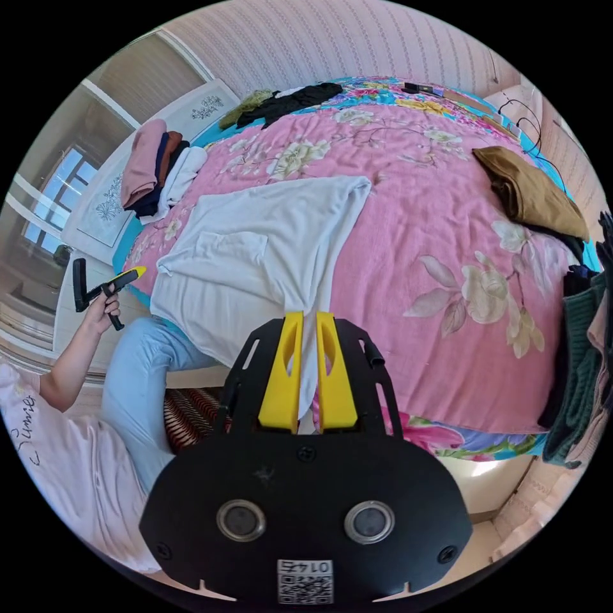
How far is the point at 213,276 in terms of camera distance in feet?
1.007

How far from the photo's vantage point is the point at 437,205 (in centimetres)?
20.3

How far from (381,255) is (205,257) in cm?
33.7

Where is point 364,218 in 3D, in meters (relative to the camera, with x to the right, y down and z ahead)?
(0.081, -0.136, 0.229)

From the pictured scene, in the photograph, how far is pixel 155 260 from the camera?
17.75 inches

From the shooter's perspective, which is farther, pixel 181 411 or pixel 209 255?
pixel 181 411

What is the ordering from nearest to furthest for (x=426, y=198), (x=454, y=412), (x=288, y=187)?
(x=454, y=412) → (x=426, y=198) → (x=288, y=187)

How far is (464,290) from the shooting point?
17.2cm

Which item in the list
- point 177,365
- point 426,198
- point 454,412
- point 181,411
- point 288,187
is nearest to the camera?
point 454,412

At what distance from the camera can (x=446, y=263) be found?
0.186m

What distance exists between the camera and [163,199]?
47.3 cm

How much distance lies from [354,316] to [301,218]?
17.2cm

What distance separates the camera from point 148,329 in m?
0.408

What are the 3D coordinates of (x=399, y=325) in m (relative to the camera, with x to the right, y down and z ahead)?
(0.104, 0.014, 0.189)

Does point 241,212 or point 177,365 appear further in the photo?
point 177,365

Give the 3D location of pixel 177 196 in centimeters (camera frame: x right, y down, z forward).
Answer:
(-51.7, -46.5, 50.7)

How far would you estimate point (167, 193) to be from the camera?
0.474m

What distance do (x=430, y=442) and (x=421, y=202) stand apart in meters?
0.344

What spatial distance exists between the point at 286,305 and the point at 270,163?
1.425 feet

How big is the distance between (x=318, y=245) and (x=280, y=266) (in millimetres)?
62

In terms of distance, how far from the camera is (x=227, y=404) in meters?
0.063

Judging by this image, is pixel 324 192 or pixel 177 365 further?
pixel 177 365

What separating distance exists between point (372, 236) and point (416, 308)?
0.110 meters
